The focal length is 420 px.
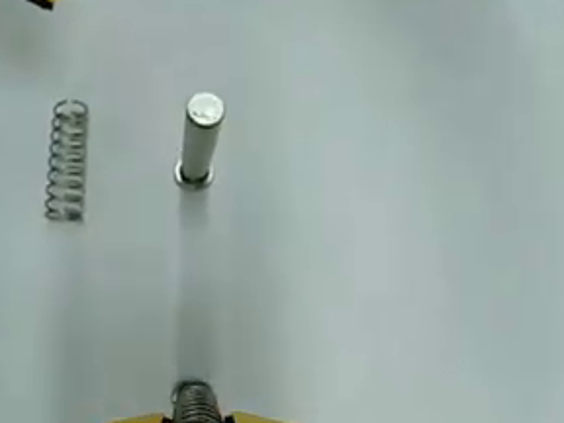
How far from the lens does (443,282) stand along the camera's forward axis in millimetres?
192

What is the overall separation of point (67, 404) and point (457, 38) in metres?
0.30

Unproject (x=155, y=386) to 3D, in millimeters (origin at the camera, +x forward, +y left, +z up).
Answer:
(145, 47, -68)

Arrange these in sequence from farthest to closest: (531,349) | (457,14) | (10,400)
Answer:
(457,14), (531,349), (10,400)

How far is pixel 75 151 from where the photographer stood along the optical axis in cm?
16.1

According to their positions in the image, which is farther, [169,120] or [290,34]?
[290,34]

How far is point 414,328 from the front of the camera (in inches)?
7.13

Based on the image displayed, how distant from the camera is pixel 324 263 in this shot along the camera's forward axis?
177 mm

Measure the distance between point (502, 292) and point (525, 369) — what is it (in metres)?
0.05

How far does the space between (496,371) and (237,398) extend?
13.9cm

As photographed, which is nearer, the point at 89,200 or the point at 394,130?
the point at 89,200

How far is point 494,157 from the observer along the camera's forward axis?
0.23 meters

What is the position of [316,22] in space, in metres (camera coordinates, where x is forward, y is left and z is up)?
(0.216, -0.023, 0.105)

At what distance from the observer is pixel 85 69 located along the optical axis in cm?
17.3

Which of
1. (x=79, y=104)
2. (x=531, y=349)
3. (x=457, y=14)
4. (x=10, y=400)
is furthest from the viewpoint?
(x=457, y=14)

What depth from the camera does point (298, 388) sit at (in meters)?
0.16

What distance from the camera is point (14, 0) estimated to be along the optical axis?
0.17 m

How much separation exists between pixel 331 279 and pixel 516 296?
0.384ft

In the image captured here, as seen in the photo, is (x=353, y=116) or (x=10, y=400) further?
(x=353, y=116)

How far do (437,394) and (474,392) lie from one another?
2.6cm

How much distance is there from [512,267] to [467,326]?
0.05 metres

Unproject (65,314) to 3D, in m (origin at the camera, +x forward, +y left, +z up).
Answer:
(0.142, 0.083, -0.040)

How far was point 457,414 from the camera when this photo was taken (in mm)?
176
